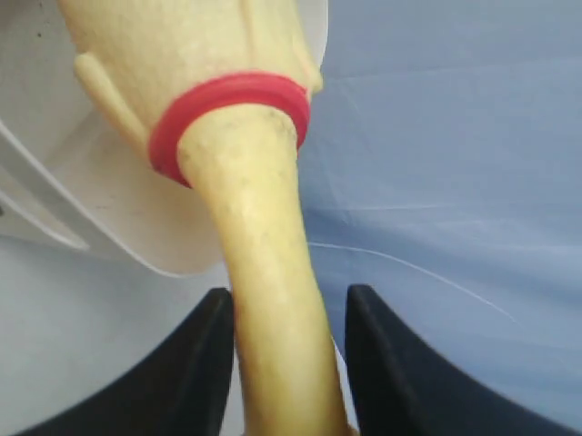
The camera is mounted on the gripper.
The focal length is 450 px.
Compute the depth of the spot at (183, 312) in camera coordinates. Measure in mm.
Roughly 420 mm.
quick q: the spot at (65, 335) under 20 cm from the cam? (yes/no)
No.
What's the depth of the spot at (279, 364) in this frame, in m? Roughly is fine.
0.10 m.
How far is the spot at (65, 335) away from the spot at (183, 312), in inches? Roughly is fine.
About 5 in apart.
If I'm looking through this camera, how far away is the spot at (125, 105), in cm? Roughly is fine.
The spot at (125, 105) sits about 13 cm away.
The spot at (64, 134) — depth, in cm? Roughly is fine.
That's 30 cm.
